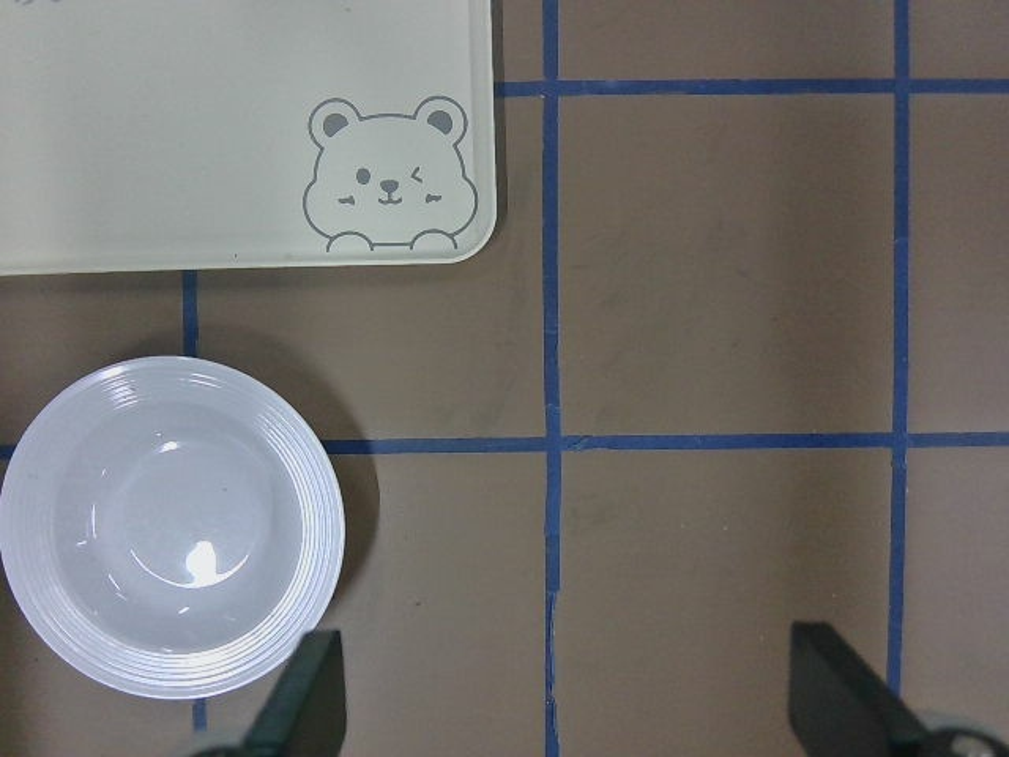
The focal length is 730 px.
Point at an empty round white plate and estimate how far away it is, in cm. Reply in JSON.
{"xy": [166, 527], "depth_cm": 49.5}
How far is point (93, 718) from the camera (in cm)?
50.7
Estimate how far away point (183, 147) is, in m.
0.489
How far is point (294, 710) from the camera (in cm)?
11.6
